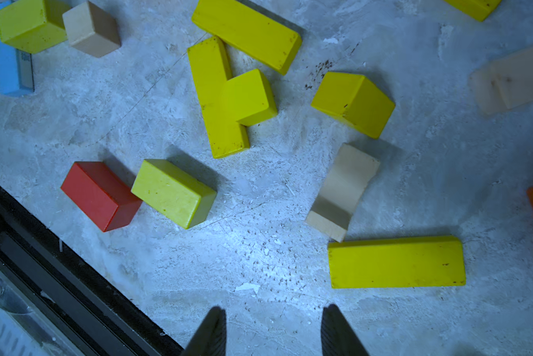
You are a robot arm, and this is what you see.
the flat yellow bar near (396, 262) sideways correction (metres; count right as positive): 0.094
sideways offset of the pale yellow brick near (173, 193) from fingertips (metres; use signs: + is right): -0.075
